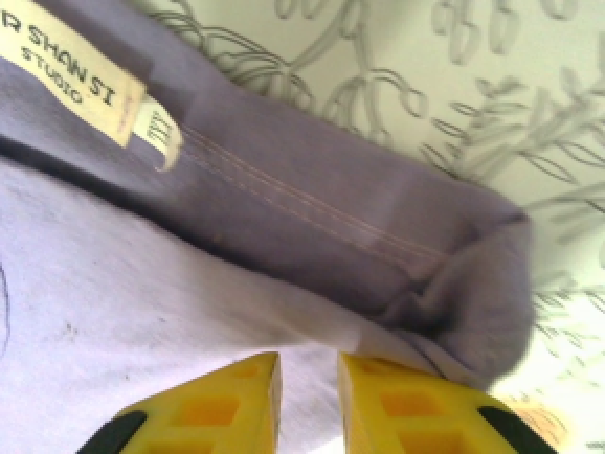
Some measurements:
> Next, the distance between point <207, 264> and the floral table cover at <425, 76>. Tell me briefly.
That's roughly 6.3 cm.
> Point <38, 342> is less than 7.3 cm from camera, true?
nope
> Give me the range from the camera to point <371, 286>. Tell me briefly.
The depth is 8.2 cm.
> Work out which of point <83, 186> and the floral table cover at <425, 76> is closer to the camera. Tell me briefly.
The closer one is the floral table cover at <425, 76>.
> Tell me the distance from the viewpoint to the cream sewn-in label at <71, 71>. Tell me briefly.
The camera is 7.8 cm from the cream sewn-in label at <71, 71>.
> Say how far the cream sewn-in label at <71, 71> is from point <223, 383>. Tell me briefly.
Somewhere around 7.3 cm.
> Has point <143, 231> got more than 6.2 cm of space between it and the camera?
yep
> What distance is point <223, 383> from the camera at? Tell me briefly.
7.3 cm, roughly.
